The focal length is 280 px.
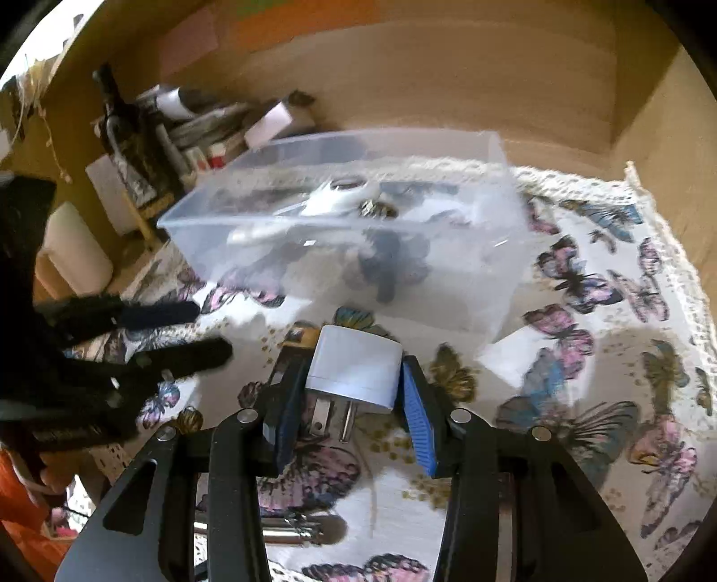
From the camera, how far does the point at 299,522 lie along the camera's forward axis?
3.74 inches

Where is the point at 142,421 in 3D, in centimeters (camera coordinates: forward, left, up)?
(14.8, 15.7, -9.3)

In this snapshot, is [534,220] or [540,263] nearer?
[540,263]

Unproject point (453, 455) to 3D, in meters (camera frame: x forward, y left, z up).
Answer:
(0.064, -0.028, -0.044)

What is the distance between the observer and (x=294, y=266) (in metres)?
0.17

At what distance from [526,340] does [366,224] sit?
119mm

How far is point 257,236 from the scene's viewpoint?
156mm

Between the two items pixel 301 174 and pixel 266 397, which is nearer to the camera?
pixel 266 397

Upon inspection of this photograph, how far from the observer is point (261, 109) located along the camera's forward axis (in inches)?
10.98

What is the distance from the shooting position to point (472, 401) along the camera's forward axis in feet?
0.43

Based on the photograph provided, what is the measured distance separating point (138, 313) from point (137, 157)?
9.68 inches

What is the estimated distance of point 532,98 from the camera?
22.3 cm

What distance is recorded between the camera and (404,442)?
123 mm

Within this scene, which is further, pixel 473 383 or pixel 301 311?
pixel 301 311

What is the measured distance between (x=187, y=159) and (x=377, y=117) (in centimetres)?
26.5

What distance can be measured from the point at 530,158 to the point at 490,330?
0.30 metres

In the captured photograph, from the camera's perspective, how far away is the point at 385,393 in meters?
0.10
